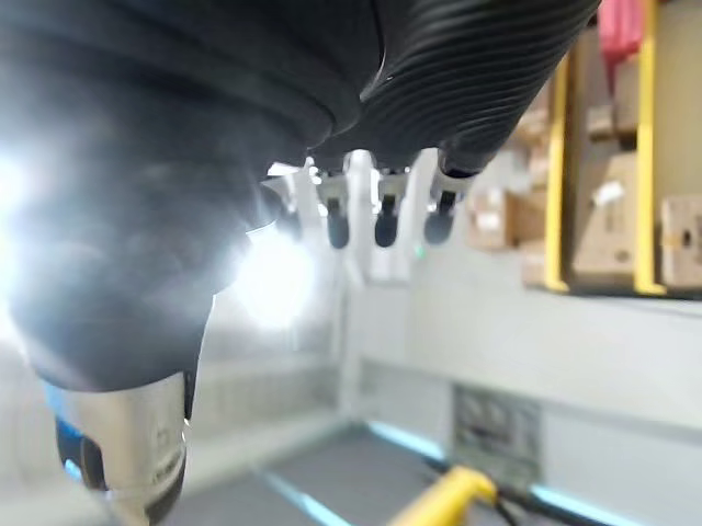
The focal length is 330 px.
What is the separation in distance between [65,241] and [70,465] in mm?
47

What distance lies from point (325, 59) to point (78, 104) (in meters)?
0.033

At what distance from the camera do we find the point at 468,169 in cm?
10.9

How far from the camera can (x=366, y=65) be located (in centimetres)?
5.3

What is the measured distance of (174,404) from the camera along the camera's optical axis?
0.066 meters

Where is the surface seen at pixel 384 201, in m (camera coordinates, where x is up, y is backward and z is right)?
(0.036, -0.156, 0.020)

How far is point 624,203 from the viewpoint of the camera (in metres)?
1.081

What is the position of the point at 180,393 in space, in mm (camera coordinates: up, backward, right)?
(-24, -66, -32)

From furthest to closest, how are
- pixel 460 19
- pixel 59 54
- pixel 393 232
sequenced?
pixel 393 232 > pixel 460 19 > pixel 59 54

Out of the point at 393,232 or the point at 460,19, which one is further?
the point at 393,232

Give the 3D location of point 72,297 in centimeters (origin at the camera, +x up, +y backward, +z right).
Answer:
(-0.3, -4.6, -3.8)

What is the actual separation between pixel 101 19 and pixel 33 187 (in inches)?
0.86

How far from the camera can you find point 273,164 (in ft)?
0.189

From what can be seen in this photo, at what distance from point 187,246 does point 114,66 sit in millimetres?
24

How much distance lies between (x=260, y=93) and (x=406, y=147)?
58mm

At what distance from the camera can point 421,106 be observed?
0.250ft

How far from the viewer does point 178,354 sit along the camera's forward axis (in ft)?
0.201

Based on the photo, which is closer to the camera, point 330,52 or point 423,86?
point 330,52

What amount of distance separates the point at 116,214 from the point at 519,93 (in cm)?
8.2

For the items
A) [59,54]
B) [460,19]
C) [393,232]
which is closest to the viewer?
[59,54]

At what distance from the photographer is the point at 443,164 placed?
11.2cm

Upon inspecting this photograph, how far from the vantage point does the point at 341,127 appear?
65 millimetres

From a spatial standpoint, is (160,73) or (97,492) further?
(97,492)
